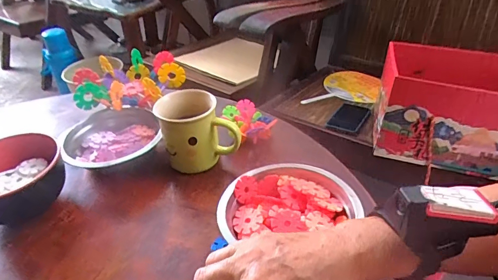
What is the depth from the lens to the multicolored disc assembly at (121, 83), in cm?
61.3
